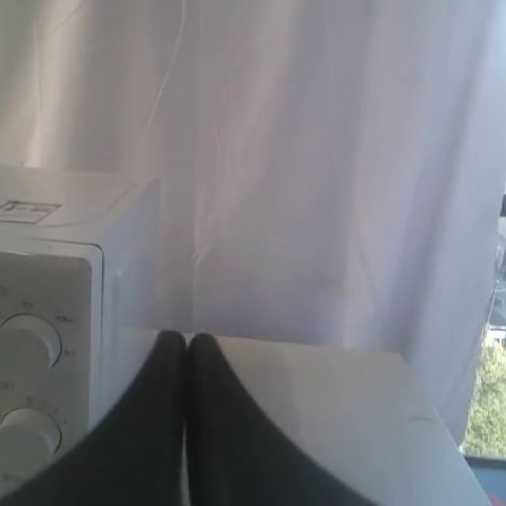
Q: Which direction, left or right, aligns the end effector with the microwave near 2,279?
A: Left.
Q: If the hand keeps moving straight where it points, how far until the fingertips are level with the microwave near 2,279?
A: 21.7 centimeters.
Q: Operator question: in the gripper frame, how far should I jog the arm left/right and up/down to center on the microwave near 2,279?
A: Left by 12.1 centimeters, down by 8.2 centimeters.
